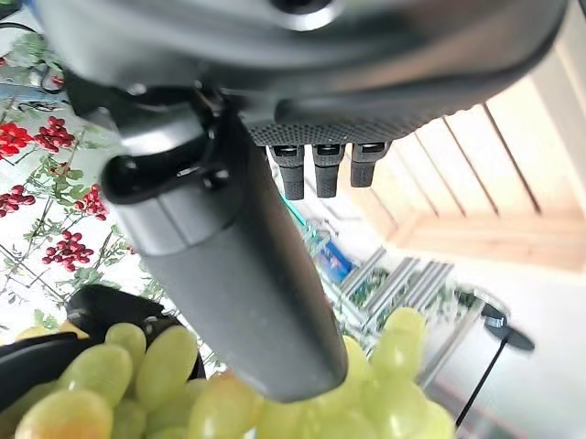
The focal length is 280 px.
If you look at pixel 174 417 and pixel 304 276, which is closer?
pixel 304 276

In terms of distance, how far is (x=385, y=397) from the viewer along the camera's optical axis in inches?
4.31

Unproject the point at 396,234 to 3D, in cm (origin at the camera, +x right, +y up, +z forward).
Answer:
(25.6, -1.4, 66.4)

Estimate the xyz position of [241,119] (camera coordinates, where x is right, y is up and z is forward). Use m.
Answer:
(-0.011, 0.024, 0.061)

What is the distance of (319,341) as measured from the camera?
0.082 meters

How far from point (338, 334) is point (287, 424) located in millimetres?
43

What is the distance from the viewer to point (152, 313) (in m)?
0.161

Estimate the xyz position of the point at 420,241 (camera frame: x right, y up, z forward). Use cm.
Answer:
(29.8, -3.0, 63.1)

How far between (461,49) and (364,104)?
1.8 cm

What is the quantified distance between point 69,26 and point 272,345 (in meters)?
0.077

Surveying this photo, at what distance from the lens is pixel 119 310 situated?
0.486ft

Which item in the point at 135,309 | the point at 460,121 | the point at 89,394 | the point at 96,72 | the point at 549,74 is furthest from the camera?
the point at 460,121

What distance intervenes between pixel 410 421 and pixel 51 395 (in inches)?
5.07

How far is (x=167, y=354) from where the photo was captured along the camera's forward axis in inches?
5.20

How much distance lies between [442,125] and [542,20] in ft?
1.673

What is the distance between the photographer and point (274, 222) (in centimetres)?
6.8

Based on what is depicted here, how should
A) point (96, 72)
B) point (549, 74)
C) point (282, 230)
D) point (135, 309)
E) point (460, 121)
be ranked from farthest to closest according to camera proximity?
point (460, 121) → point (549, 74) → point (135, 309) → point (282, 230) → point (96, 72)

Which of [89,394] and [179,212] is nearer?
[179,212]

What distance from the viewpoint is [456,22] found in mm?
41

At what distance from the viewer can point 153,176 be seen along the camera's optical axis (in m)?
0.057

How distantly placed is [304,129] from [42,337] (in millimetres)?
130

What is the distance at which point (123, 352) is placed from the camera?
117 mm

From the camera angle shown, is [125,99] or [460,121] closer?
[125,99]
